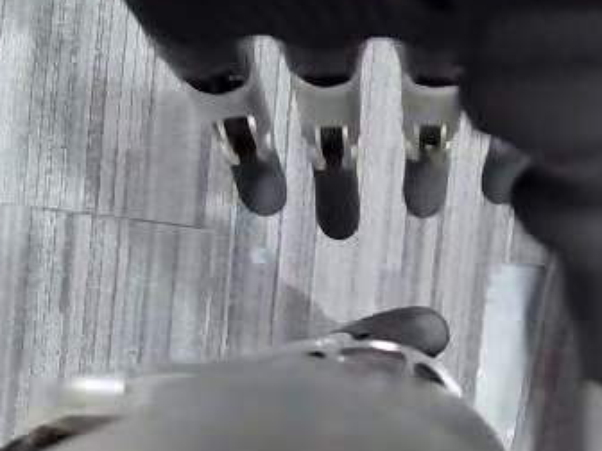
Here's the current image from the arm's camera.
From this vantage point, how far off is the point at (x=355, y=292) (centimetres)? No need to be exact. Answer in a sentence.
The distance from the camera to the point at (x=355, y=292) comes out to 58 centimetres.
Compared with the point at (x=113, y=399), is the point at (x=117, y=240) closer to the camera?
No.
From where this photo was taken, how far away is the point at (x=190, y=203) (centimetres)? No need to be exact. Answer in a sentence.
From the lens, the point at (x=190, y=203) is about 60 centimetres away.
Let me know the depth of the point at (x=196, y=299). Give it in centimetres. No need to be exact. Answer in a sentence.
From the viewpoint of this photo, the point at (x=196, y=299) is 59 centimetres away.
